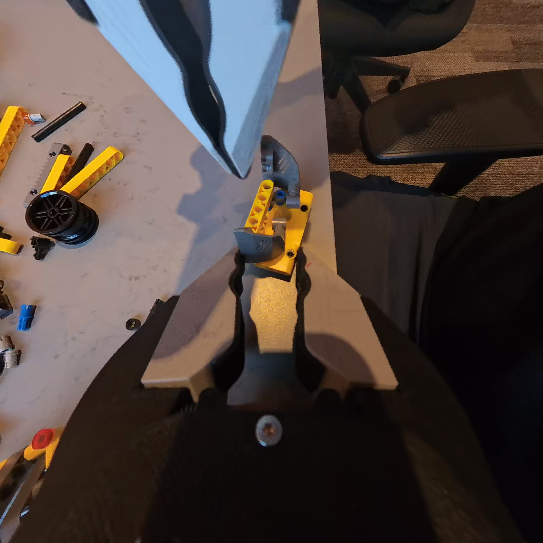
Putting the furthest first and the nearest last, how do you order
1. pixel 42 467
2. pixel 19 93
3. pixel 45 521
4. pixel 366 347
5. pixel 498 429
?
pixel 19 93, pixel 498 429, pixel 42 467, pixel 366 347, pixel 45 521

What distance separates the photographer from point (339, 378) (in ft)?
0.211

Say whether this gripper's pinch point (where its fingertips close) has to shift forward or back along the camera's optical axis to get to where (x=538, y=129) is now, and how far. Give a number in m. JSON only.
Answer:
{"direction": "forward", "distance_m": 0.072}

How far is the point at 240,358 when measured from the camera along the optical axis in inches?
3.06

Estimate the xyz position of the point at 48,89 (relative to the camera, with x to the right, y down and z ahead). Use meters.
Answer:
(-0.188, -0.154, 0.193)

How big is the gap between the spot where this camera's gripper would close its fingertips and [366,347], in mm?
94

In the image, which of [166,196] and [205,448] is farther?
[166,196]

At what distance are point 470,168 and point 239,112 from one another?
1.200ft

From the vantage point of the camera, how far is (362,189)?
0.275 m

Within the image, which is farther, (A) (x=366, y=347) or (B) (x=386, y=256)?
(B) (x=386, y=256)

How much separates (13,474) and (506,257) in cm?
31.9

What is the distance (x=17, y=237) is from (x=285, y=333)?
0.198 meters

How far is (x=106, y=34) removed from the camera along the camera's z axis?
70mm

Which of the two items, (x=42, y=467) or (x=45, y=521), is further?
(x=42, y=467)

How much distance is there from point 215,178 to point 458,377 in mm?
241

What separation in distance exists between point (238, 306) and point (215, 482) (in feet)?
0.185

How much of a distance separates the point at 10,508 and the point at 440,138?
1.229 feet

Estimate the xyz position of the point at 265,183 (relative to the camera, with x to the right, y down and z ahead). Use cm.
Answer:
(-0.3, -5.0, 13.1)

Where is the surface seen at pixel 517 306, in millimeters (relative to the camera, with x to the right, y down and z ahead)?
(165, 24, 153)

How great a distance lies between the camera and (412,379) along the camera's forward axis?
0.064 meters

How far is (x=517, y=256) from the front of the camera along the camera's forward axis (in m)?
0.169

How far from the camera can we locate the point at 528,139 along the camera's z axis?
22.2cm

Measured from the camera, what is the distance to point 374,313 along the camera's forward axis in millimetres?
85

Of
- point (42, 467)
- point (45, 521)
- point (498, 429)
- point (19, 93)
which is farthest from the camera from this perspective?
point (19, 93)

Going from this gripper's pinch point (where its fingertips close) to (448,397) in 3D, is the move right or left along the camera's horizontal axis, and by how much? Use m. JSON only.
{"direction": "right", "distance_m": 0.047}

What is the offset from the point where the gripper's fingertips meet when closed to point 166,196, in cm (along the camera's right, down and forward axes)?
(-7.7, -4.1, 1.6)

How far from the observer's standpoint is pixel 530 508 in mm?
137
